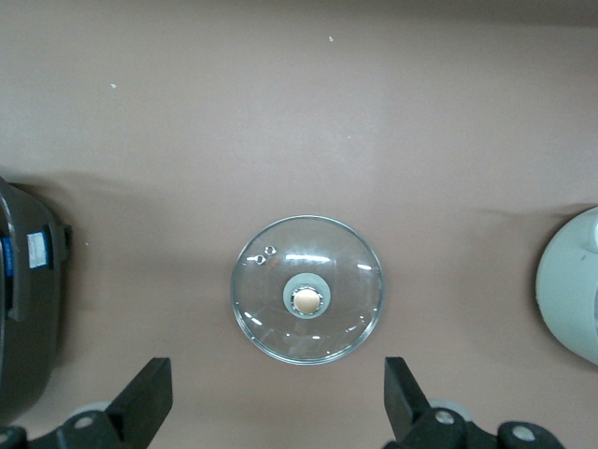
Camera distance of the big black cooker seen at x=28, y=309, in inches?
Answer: Looks like 18.0 inches.
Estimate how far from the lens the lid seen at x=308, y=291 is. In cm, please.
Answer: Roughly 53.5 centimetres from the viewpoint.
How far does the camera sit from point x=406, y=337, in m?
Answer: About 0.580 metres from the camera.
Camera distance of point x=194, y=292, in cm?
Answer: Somewhere near 57.1 centimetres.
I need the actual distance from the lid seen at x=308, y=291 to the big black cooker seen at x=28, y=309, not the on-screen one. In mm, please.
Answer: The distance is about 368 millimetres.
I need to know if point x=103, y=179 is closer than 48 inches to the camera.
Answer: yes
